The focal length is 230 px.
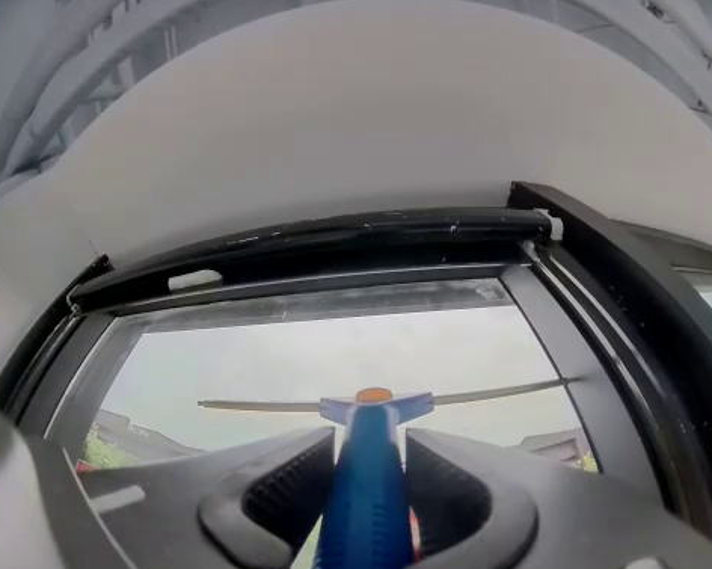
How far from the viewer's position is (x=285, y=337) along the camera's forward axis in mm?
253

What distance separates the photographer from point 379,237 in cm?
22.1

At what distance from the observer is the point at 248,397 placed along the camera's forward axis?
203 millimetres

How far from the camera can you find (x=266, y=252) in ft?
0.762

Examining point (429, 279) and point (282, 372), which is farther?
point (429, 279)

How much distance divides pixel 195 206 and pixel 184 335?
214 millimetres

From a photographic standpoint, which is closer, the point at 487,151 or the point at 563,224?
the point at 563,224

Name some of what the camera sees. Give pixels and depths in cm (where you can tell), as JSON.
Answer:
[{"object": "handle", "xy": [359, 527]}, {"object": "blade", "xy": [486, 393], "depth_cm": 18.2}]

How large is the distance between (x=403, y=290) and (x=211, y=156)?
34.2 centimetres

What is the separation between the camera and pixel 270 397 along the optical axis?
7.87 inches

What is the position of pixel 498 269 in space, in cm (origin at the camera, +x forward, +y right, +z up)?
(27.7, 19.1, 2.5)

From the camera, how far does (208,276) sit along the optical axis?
237 mm

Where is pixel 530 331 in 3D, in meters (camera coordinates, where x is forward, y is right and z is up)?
(0.217, 0.200, -0.048)

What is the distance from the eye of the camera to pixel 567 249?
189 millimetres

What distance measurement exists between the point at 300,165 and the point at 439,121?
196mm

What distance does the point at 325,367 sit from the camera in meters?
0.219

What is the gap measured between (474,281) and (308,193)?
27.1 centimetres
